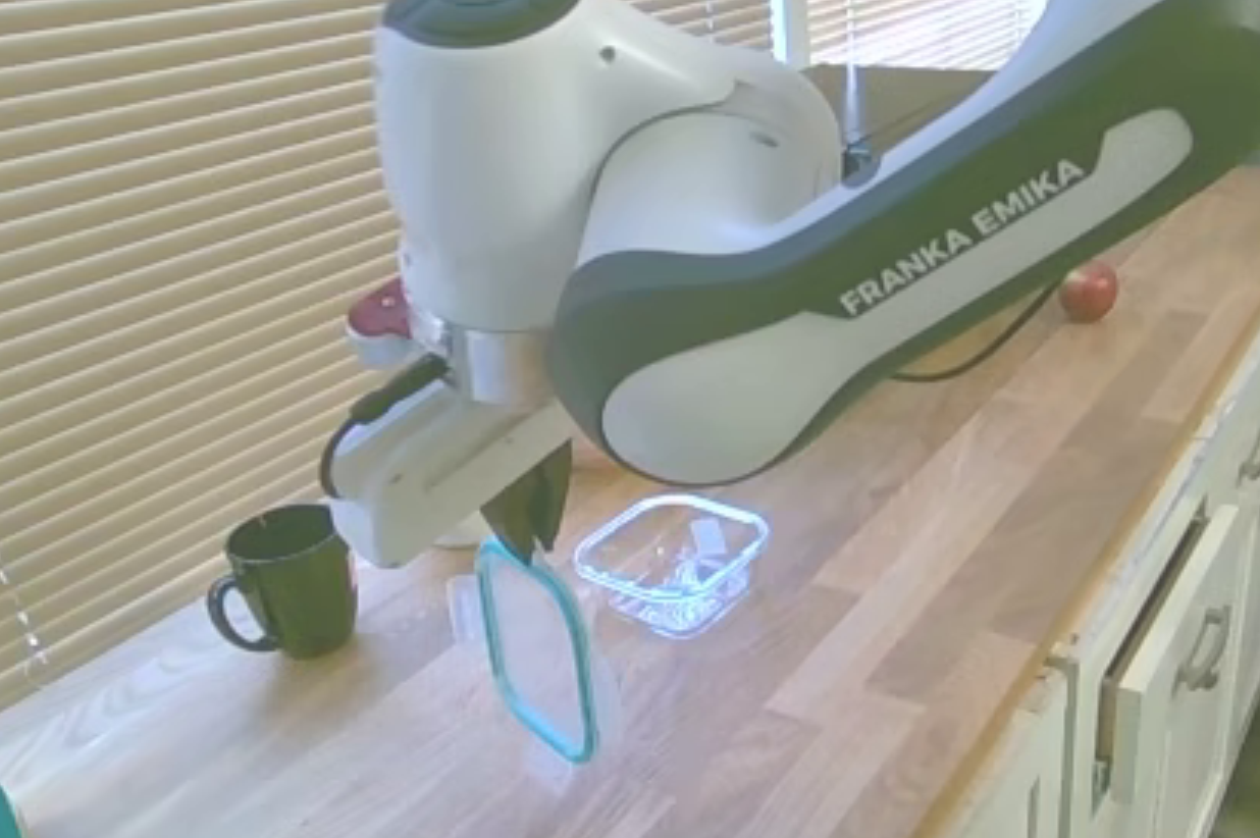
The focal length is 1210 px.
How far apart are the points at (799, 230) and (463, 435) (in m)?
0.23
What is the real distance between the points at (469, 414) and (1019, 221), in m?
0.28
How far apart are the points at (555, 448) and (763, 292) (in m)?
0.28
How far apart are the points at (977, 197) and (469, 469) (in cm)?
30.1
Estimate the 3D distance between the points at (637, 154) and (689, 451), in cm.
11.1
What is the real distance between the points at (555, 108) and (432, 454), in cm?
17.8
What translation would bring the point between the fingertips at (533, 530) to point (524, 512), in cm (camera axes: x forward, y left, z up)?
-4.6, -0.5, 1.3
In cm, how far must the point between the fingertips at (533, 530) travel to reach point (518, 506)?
5.9
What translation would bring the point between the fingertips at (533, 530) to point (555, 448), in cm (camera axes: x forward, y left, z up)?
-6.1, -2.4, 4.7
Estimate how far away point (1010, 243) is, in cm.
36.2
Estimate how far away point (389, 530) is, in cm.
53.1
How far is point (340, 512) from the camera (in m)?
0.54
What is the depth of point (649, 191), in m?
0.41
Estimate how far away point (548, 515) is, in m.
0.66
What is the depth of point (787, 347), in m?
0.38
